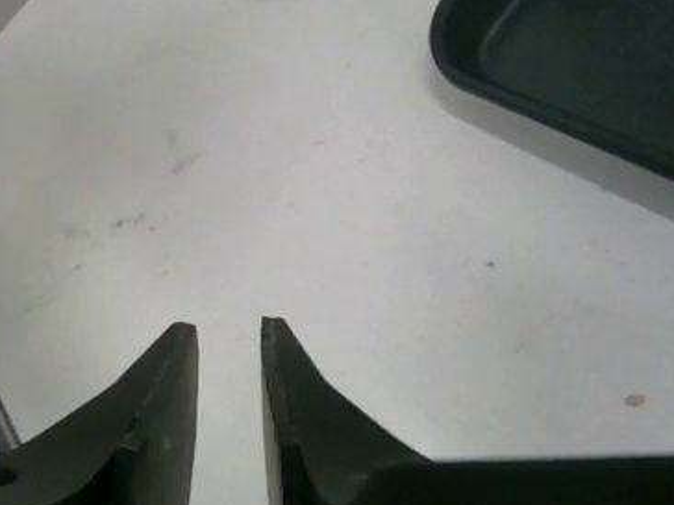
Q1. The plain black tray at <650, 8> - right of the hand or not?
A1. yes

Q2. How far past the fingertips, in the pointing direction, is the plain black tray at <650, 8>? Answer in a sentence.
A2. In the gripper's forward direction, the gap from the tips to the plain black tray at <650, 8> measures 17.5 centimetres.

